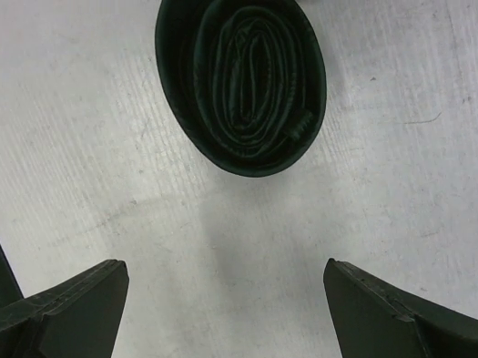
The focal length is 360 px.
the roll approach depth from the fingertips:
7.4 centimeters
left or right from the fingertips to the roll:
Right
